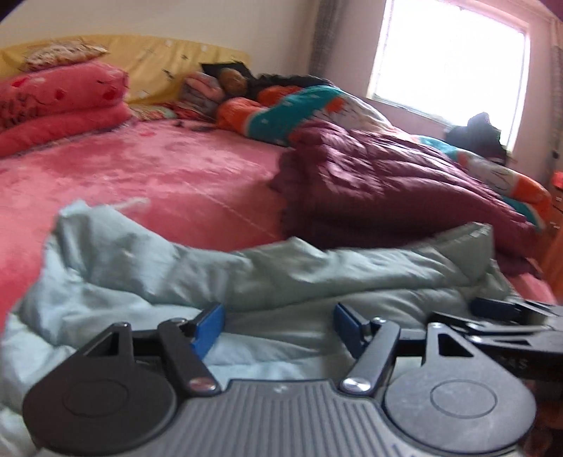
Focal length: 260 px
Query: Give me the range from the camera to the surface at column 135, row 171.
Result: The camera is 486 millimetres from the surface at column 135, row 171.
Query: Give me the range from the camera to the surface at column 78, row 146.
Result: The camera is 637 millimetres from the surface at column 78, row 146.
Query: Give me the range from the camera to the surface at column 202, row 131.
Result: The camera is 929 millimetres from the surface at column 202, row 131.
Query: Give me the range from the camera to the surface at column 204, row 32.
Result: The camera is 1279 millimetres from the surface at column 204, row 32.
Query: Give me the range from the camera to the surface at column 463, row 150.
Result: The camera is 723 millimetres from the surface at column 463, row 150.
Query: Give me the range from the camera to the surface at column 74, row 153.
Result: The camera is 573 millimetres from the surface at column 74, row 153.
